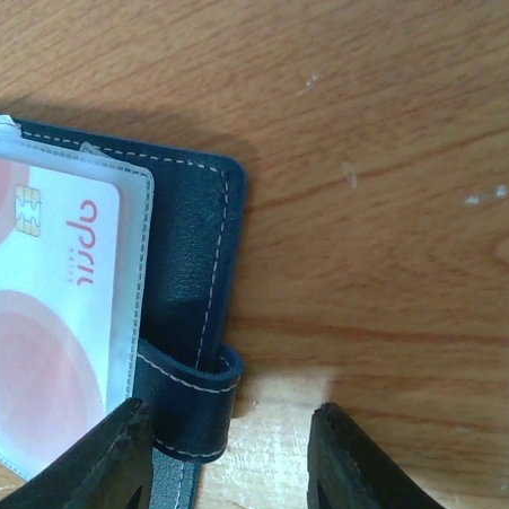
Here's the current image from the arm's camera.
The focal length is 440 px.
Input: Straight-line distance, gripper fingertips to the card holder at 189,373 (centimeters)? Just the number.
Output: 1.6
